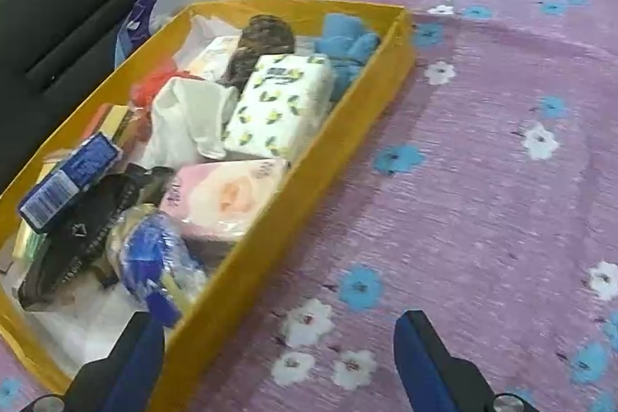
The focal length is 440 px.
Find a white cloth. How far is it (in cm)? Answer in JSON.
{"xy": [190, 111], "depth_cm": 26.5}
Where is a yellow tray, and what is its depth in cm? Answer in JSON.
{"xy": [214, 317], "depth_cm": 19.1}
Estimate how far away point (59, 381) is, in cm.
19.0
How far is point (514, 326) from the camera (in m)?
0.16
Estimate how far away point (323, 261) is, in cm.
21.5
